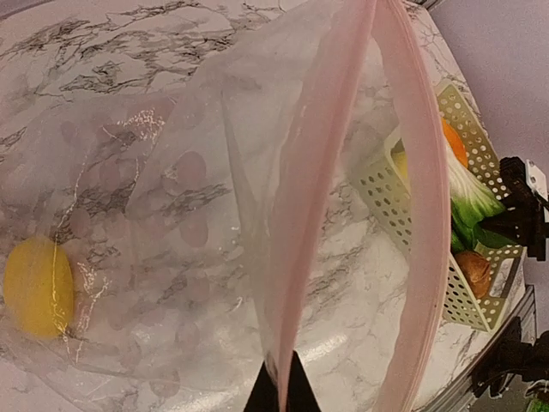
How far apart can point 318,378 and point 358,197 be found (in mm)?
210

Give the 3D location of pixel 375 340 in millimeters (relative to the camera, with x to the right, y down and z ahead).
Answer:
(114, 154, 313)

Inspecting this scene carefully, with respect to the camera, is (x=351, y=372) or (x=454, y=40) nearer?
(x=351, y=372)

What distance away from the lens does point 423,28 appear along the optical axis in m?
0.473

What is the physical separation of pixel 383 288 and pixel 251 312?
164 millimetres

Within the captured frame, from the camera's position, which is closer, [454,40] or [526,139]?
[526,139]

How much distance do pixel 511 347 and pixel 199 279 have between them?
561mm

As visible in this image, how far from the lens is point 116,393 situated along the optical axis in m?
0.207

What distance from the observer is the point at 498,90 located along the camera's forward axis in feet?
1.506

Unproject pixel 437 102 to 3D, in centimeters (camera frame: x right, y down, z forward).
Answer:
(22.5, -15.6, 35.1)

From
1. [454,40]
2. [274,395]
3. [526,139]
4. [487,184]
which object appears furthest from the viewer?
[454,40]

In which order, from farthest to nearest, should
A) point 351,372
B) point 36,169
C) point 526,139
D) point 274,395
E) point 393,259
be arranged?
point 526,139 → point 393,259 → point 351,372 → point 36,169 → point 274,395

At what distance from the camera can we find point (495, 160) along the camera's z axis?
34.2 centimetres

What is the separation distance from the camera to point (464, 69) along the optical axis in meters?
0.506

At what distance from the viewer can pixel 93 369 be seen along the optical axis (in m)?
0.204

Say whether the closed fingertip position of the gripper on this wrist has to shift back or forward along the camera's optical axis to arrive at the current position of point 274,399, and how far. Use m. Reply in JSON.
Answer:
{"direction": "back", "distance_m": 0.028}

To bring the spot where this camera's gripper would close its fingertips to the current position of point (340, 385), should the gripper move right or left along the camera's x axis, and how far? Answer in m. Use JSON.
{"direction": "right", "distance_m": 0.068}

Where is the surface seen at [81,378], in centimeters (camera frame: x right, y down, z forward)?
(-18.7, 15.7, 19.7)

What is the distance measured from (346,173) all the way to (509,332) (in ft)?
1.612

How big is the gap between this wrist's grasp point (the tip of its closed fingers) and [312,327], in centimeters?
20.9

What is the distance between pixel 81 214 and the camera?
0.225 m

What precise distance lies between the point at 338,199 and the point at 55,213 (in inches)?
11.63

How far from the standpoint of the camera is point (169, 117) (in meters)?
0.268

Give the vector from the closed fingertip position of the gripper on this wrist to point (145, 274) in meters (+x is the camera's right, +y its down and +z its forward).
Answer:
(-0.122, 0.003, 0.146)

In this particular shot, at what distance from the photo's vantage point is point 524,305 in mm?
472

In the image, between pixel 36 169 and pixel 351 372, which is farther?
pixel 351 372
